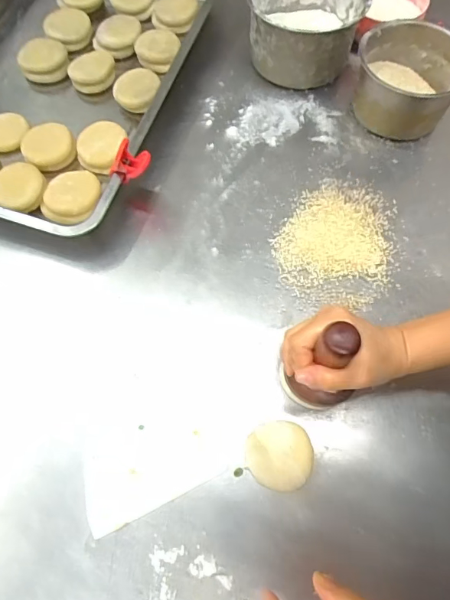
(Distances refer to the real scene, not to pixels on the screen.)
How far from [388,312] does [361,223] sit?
10.7 centimetres

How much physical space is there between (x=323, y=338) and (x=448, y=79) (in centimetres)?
44.6

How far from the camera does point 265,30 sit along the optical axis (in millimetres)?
526

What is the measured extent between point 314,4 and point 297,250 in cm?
39.1

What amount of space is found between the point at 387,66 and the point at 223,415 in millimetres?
499

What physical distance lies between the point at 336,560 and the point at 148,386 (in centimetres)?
22.6

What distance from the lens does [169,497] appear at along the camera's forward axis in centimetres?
37.9

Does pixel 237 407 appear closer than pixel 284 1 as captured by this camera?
Yes

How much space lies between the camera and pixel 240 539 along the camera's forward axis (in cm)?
37.0

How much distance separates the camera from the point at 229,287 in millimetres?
461

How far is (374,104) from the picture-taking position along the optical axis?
1.720 ft

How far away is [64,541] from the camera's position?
368mm

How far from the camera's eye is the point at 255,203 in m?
0.505

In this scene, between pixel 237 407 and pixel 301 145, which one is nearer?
pixel 237 407

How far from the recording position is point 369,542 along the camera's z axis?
0.365 metres

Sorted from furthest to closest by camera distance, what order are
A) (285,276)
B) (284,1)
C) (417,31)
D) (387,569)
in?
1. (284,1)
2. (417,31)
3. (285,276)
4. (387,569)

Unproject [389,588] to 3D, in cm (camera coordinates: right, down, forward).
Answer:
(13.6, 23.8, 35.0)

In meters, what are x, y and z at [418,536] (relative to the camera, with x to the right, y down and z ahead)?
(0.165, 0.202, 0.362)

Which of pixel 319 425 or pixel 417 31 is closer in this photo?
pixel 319 425

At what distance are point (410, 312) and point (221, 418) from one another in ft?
0.742

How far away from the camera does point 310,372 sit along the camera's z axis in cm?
33.7

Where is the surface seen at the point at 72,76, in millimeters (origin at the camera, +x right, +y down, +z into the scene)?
(-204, -298, 568)

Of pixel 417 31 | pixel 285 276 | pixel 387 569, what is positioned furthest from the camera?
pixel 417 31
